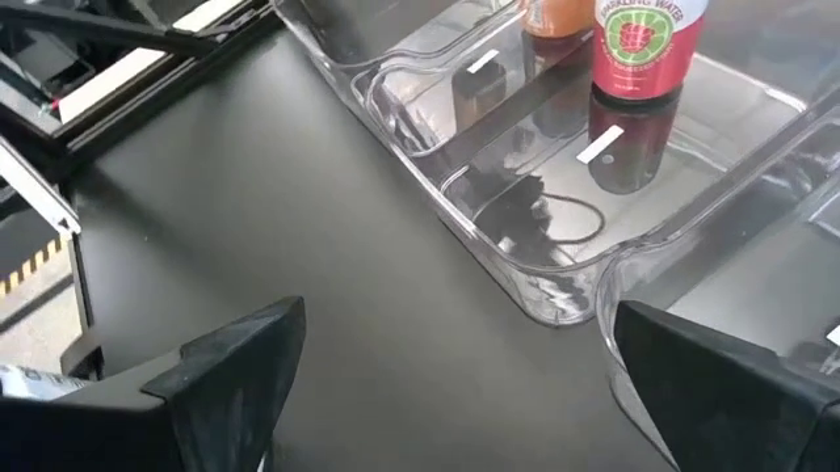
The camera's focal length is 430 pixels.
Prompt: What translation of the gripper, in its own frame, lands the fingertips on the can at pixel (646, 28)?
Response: To get to the can at pixel (646, 28): 12.5 centimeters to the right, 8.5 centimeters up and 18.9 centimeters forward.

